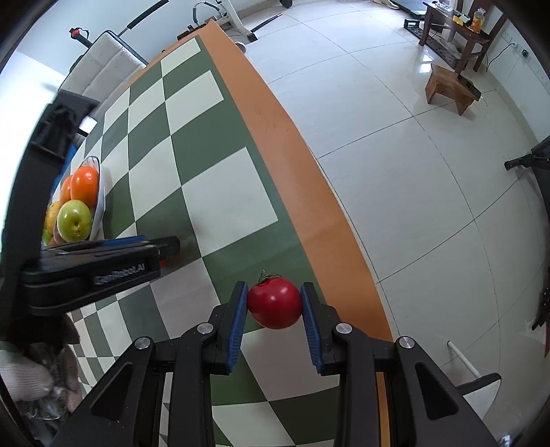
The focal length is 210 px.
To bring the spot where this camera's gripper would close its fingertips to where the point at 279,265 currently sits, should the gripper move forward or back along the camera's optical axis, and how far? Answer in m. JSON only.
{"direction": "forward", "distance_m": 0.035}

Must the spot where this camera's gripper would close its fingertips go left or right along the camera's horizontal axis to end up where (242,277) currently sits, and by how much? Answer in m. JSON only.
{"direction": "left", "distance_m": 0.026}

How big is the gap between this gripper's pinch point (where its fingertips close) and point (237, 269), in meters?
0.05

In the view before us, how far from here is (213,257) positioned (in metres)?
0.18

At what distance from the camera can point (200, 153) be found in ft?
0.64

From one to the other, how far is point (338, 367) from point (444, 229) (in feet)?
2.96

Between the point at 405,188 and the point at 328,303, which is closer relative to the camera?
the point at 328,303

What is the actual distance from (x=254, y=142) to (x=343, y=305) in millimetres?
157

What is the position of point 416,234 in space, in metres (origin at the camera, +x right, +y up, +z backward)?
(0.535, -0.003, -0.663)

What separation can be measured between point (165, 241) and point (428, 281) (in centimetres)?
81.3

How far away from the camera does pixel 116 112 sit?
0.27 meters

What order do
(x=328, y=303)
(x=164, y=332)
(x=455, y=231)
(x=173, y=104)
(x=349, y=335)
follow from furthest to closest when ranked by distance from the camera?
(x=455, y=231) > (x=173, y=104) > (x=164, y=332) > (x=328, y=303) > (x=349, y=335)

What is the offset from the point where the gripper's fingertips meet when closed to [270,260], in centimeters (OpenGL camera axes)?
(-0.3, 1.6, -3.7)

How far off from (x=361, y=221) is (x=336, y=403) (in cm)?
68.1

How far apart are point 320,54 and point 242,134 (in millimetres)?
1228

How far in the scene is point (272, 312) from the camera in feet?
0.36

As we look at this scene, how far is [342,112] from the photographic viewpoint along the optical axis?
832mm

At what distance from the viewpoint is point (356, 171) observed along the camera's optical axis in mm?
794

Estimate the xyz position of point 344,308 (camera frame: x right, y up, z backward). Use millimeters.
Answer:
(54, -57, -147)

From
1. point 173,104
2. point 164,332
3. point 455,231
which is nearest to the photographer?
point 164,332

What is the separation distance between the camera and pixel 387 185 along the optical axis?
2.463 feet

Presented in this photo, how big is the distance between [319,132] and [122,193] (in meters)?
0.85

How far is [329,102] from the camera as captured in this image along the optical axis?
0.85 m

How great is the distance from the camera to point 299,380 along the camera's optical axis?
0.492ft

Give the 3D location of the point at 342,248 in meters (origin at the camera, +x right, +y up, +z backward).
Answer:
(0.052, -0.011, -0.152)

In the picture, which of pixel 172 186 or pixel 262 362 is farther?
pixel 172 186

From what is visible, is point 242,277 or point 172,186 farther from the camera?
point 172,186
